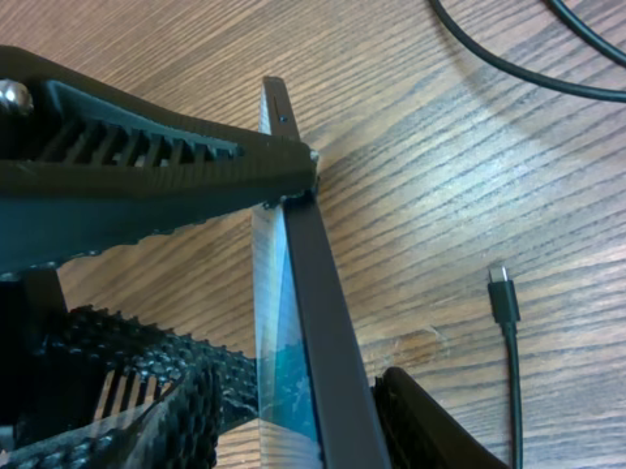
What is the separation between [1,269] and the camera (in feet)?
0.210

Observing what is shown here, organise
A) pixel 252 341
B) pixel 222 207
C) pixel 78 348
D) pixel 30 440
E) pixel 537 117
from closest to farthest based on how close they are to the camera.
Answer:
pixel 222 207 < pixel 30 440 < pixel 78 348 < pixel 537 117 < pixel 252 341

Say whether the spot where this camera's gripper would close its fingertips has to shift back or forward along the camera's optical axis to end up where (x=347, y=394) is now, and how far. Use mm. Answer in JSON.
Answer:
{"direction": "back", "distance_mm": 40}

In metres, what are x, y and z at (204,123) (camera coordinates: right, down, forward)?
(-0.024, -0.024, 0.091)

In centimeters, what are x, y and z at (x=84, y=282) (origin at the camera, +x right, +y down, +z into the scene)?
(-17.0, 3.5, 31.0)

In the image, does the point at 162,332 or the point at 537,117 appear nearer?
the point at 162,332

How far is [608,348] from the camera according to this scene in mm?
198

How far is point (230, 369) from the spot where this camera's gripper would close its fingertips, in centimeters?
4.9

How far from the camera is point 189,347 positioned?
0.465 feet

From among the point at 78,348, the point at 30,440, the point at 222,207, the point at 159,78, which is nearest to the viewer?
the point at 222,207

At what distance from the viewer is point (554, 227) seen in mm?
209

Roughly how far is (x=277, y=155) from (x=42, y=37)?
369 millimetres

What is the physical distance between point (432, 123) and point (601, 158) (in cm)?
8.3

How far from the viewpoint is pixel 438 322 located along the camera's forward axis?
224 mm

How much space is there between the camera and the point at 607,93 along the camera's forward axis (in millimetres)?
194

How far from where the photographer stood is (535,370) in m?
0.208

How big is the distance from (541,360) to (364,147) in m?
0.143

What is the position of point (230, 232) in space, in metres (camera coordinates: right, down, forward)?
(-0.053, -0.001, 0.270)

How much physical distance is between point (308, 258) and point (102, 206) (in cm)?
3.4

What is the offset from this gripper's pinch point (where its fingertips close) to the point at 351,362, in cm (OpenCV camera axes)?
(0.7, -1.7, -3.6)

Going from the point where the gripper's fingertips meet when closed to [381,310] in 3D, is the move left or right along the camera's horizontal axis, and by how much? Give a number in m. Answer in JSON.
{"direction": "right", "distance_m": 0.039}

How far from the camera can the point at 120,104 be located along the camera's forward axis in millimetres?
90

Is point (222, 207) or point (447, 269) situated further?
point (447, 269)

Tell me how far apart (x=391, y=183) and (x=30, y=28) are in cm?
33.9

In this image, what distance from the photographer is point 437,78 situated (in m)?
0.233

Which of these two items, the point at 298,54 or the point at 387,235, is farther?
the point at 298,54

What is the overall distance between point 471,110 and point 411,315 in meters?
0.115
